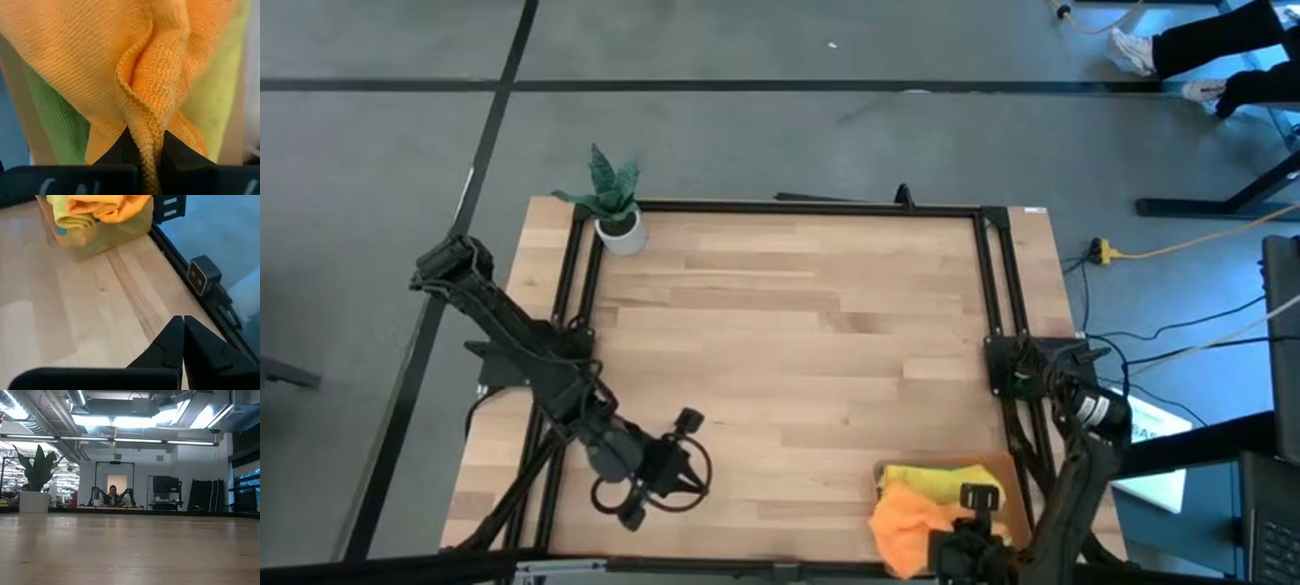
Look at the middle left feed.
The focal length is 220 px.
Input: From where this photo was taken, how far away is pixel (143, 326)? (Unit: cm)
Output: 31.8
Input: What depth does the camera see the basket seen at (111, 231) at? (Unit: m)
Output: 0.397
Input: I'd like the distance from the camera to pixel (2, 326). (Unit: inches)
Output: 14.1
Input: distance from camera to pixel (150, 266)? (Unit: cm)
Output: 38.7
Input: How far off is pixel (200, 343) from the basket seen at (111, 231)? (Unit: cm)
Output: 35.4
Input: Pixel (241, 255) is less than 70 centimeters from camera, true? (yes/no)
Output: No.
